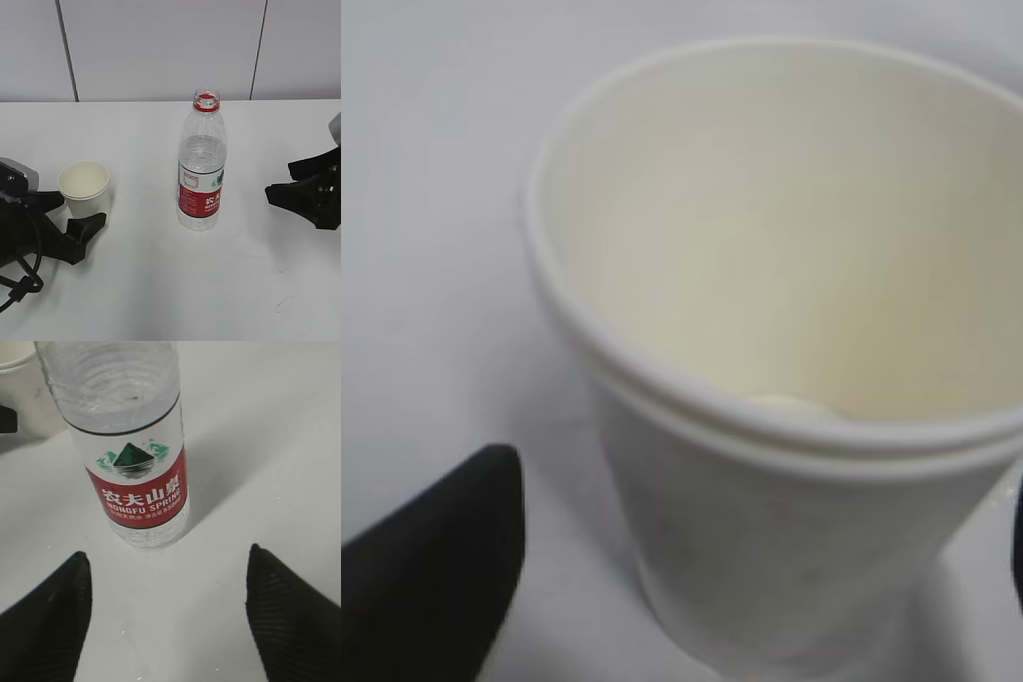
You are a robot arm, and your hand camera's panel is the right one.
> Measure the sideways offset of the paper cup at x=833, y=360 from the jaws. (Unit: millimeters) Number only. Use signs: + is right.
+11
> Homework: in the wrist camera image, how far above or below the gripper axis is the paper cup at x=833, y=360, in millimeters? Number only. Count down as positive.
-7
> What distance along the pointing axis separates the jaws from the paper cup at x=833, y=360, in millimeters? Number only.
30
